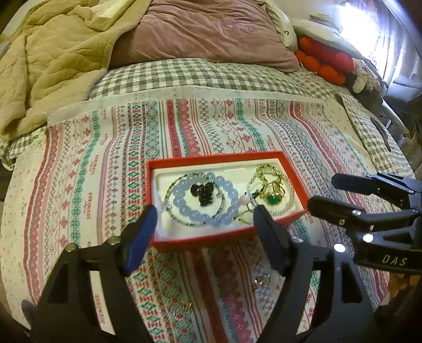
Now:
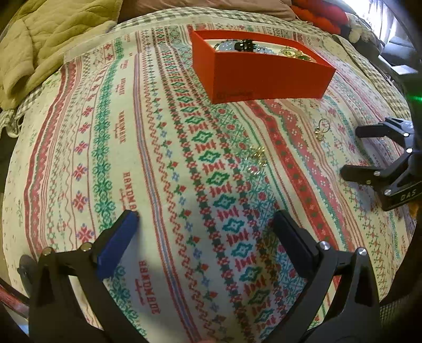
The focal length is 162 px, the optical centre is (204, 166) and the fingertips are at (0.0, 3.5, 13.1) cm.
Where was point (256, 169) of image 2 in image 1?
[181, 316]
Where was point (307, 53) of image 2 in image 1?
[287, 171]
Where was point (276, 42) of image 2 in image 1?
[253, 157]
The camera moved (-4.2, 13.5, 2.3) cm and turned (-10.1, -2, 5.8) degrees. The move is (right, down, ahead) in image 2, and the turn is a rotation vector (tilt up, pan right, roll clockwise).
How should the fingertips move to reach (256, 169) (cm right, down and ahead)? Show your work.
Match in image 1: (181, 316)
Lens distortion: too large to triangulate
Estimated depth: about 12.0 cm
Right of the camera: about 4.0 cm
Down from the camera: about 0.3 cm
From the fingertips = (right, down, depth) - fingertips = (4.0, 0.3, 12.0) - (0.0, 3.5, 13.1) = (4.0, -3.2, -1.1) cm
Between the fingers? no
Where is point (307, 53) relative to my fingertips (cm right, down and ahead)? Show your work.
Match in image 1: (287, 171)
Lens distortion: too large to triangulate
Estimated depth: about 16.8 cm
Right of the camera: about 15.9 cm
Down from the camera: about -17.4 cm
From the fingertips = (right, down, depth) - fingertips = (15.9, -17.4, 16.8) - (0.0, 3.5, 13.1) = (15.9, -20.9, 3.7) cm
Between the fingers? no
